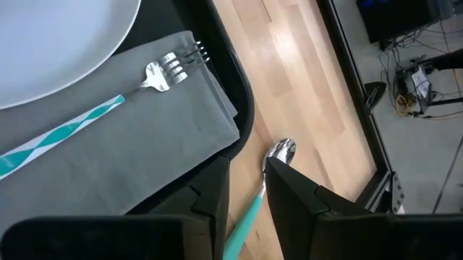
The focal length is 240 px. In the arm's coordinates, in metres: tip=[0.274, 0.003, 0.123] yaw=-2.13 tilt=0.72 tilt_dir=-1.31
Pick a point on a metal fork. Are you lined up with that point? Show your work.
Metal fork: pixel (109, 108)
Where the gripper would land if lowered vertically: (172, 165)
Error right in the picture ≈ -0.055 m
Error up in the picture ≈ 0.046 m
Picture right, in the arm's axes = (cos(yaw), sin(yaw)) = (cos(-2.13), sin(-2.13)) = (-0.531, -0.848)
Picture up, in the arm's axes = (-sin(yaw), cos(yaw)) = (0.848, -0.531)
Move = error right · picture right + error up · picture up = -0.055 · (-0.531, -0.848) + 0.046 · (0.848, -0.531) = (0.068, 0.022) m
New position = tip + move = (0.274, 0.003) + (0.068, 0.022) = (0.342, 0.025) m
Length of the move = √(0.068² + 0.022²) = 0.071 m
Lined up (within 0.02 m)? 0.071 ≥ 0.02, so no
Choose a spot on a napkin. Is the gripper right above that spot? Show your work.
Napkin: pixel (145, 154)
Where the gripper would land if lowered vertically: (172, 165)
Error right in the picture ≈ -0.023 m
Error up in the picture ≈ 0.009 m
Picture right, in the arm's axes = (cos(yaw), sin(yaw)) = (cos(-2.13), sin(-2.13)) = (-0.531, -0.848)
Picture up, in the arm's axes = (-sin(yaw), cos(yaw)) = (0.848, -0.531)
Move = error right · picture right + error up · picture up = -0.023 · (-0.531, -0.848) + 0.009 · (0.848, -0.531) = (0.020, 0.015) m
New position = tip + move = (0.274, 0.003) + (0.020, 0.015) = (0.294, 0.018) m
Length of the move = √(0.020² + 0.015²) = 0.025 m
Lined up (within 0.02 m)? 0.025 ≥ 0.02, so no
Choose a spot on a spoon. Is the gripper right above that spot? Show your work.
Spoon: pixel (283, 149)
Where the gripper would land if lowered vertically: (172, 165)
Error right in the picture ≈ 0.144 m
Error up in the picture ≈ 0.019 m
Picture right, in the arm's axes = (cos(yaw), sin(yaw)) = (cos(-2.13), sin(-2.13)) = (-0.531, -0.848)
Picture up, in the arm's axes = (-sin(yaw), cos(yaw)) = (0.848, -0.531)
Move = error right · picture right + error up · picture up = 0.144 · (-0.531, -0.848) + 0.019 · (0.848, -0.531) = (-0.060, -0.132) m
New position = tip + move = (0.274, 0.003) + (-0.060, -0.132) = (0.214, -0.129) m
Length of the move = √((-0.060)² + (-0.132)²) = 0.145 m
Lined up (within 0.02 m)? 0.145 ≥ 0.02, so no
